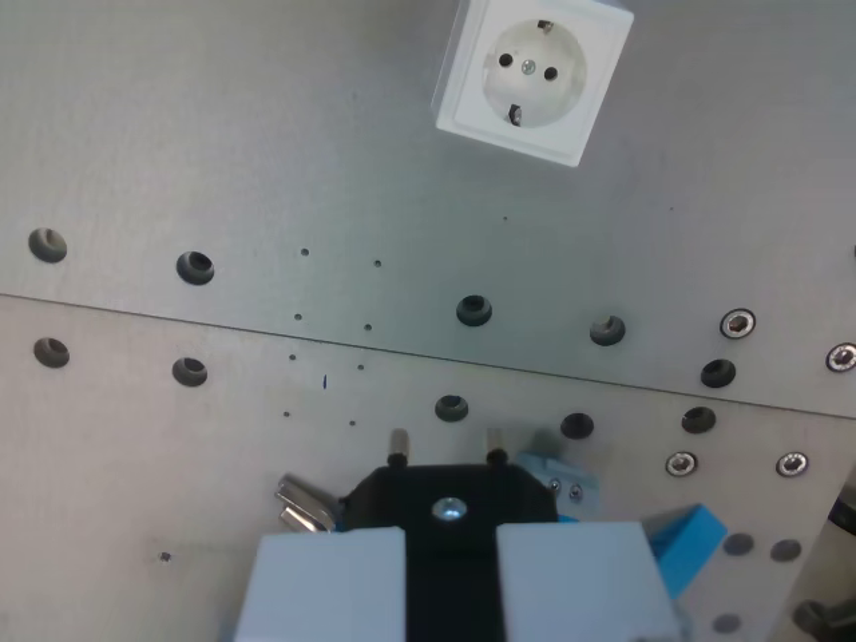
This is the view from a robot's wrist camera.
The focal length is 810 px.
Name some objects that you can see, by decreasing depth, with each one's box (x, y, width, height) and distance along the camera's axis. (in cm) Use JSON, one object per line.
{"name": "blue plastic part", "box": [649, 504, 79, 95], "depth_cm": 47.4}
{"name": "metal screw", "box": [666, 452, 31, 25], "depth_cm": 46.0}
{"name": "metal screw", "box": [776, 452, 33, 25], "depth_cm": 46.0}
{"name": "light blue bracket", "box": [514, 452, 85, 70], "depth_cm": 43.3}
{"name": "metal screw", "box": [720, 309, 36, 31], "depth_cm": 41.6}
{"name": "white power socket", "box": [433, 0, 200, 166], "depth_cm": 32.5}

